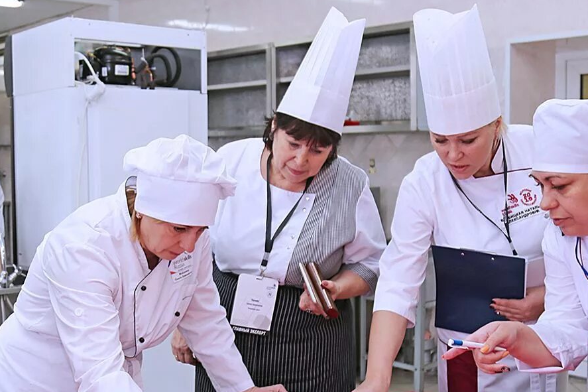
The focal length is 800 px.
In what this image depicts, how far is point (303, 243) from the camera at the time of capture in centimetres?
243

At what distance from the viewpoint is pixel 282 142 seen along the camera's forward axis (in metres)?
2.45

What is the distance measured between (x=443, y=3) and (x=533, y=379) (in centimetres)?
372

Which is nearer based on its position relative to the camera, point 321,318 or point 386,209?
point 321,318

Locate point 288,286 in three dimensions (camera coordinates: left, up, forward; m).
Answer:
(0.02, -0.27, 2.43)

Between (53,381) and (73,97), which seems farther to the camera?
(73,97)

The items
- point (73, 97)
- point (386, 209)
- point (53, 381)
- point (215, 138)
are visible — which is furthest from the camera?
point (215, 138)

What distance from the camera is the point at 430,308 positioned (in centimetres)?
521

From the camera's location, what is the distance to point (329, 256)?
248cm

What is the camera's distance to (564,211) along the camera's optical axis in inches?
70.2

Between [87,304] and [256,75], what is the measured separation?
16.7 ft

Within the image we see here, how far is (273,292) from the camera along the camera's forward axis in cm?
238

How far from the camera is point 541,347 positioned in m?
2.00

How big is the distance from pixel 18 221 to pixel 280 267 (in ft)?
8.24

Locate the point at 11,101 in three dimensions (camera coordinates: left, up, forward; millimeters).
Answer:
(1692, 564, 4674)

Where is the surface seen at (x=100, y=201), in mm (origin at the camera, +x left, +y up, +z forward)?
(477, -15, 1931)

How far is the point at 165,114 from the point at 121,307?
2.42 metres

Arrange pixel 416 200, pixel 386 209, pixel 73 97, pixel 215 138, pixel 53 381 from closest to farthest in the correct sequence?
pixel 53 381
pixel 416 200
pixel 73 97
pixel 386 209
pixel 215 138

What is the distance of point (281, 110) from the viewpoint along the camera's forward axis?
8.04 feet

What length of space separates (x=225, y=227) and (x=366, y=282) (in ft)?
1.58

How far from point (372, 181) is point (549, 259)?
4.04m

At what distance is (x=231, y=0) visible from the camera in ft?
23.1

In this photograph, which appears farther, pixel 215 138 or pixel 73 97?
pixel 215 138
